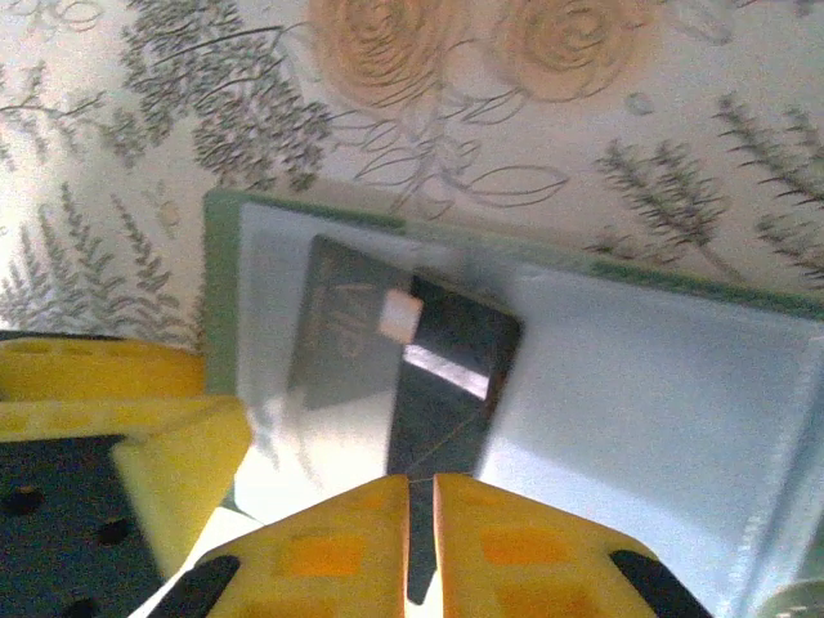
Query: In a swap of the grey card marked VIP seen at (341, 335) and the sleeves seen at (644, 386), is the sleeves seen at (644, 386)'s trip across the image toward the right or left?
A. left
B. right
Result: A
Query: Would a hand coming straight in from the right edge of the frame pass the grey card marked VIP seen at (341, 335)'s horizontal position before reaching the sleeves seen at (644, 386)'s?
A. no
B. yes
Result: A
